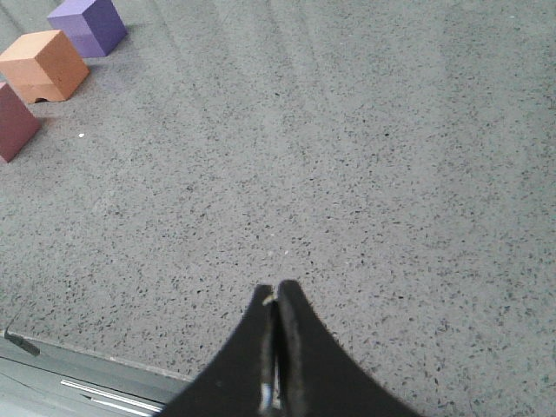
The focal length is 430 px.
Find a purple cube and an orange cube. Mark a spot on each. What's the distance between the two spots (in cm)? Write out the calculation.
Purple cube: at (91, 23), depth ~ 54.3 cm
Orange cube: at (43, 65), depth ~ 48.2 cm
Offset in the image plane ~ 7.6 cm
Depth offset = 54.3 - 48.2 = 6.1 cm
Distance = sqrt(offset in the image plane**2 + depth offset**2) = sqrt(7.6**2 + 6.1**2) = 9.7 cm
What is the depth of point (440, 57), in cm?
39.7
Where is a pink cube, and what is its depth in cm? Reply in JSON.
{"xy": [20, 125], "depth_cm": 45.7}
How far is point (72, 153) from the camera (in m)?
0.437
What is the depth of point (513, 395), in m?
0.208
